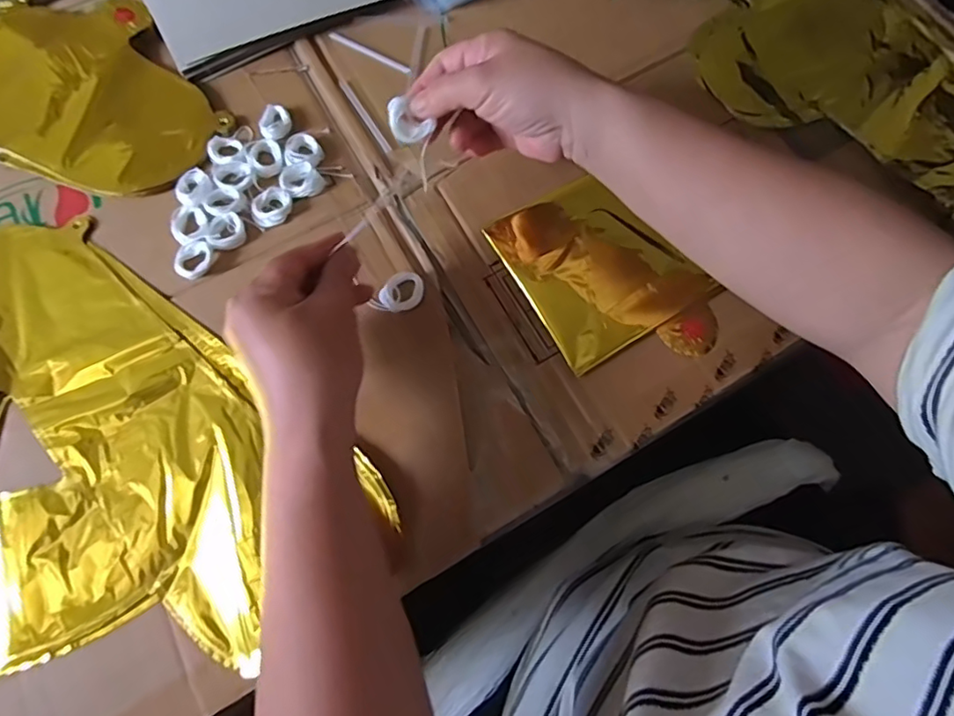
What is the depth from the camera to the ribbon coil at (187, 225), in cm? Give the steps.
Edge pixels: (170, 221), (209, 221)
Real size across the line of sight ≈ 2.8 cm
Size in pixels = 209 - 170 = 39 px
Focal length ≈ 570 px
Distance from the camera = focal length · real size / size in pixels = 570 · 2.8 / 39 = 40.9 cm
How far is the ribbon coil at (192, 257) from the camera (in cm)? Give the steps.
Edge pixels: (178, 275), (209, 243)
Real size across the line of sight ≈ 3.1 cm
Size in pixels = √((209 - 178)² + (275 - 243)²) = 45 px
Distance from the camera = focal length · real size / size in pixels = 570 · 3.1 / 45 = 39.3 cm
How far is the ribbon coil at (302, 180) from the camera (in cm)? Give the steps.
Edge pixels: (285, 165), (318, 194)
Real size across the line of sight ≈ 3.3 cm
Size in pixels = √((318 - 285)² + (194 - 165)²) = 44 px
Distance from the camera = focal length · real size / size in pixels = 570 · 3.3 / 44 = 42.8 cm
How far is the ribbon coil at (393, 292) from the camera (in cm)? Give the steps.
Edge pixels: (369, 302), (422, 301)
Real size across the line of sight ≈ 3.7 cm
Size in pixels = √((422 - 369)² + (302 - 301)²) = 53 px
Distance from the camera = focal length · real size / size in pixels = 570 · 3.7 / 53 = 39.8 cm
